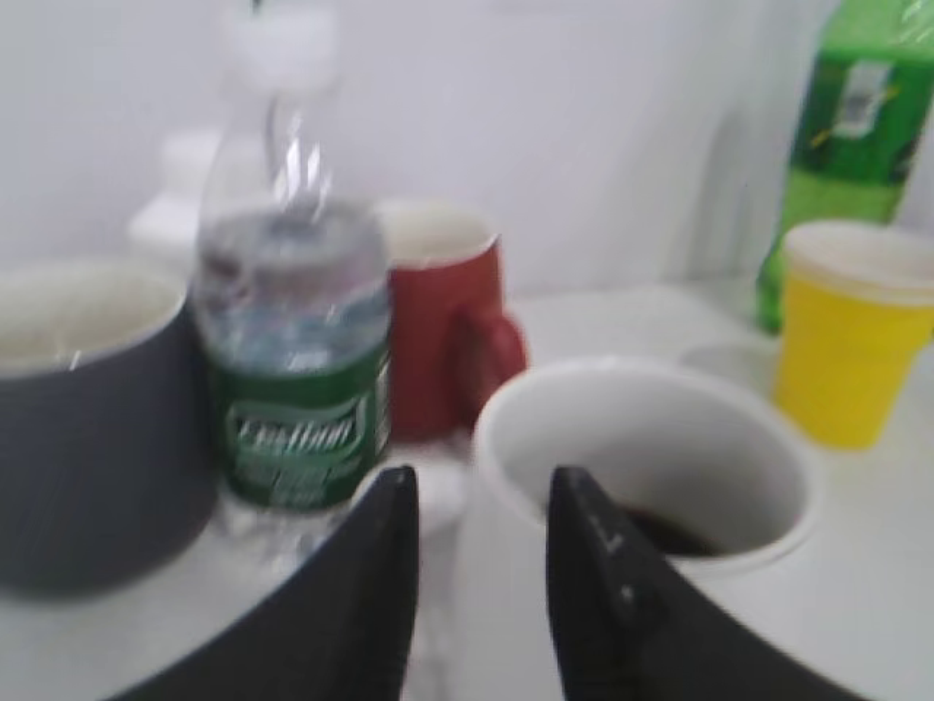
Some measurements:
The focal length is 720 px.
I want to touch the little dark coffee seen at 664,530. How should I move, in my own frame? 56 mm right / 62 mm down / 79 mm forward
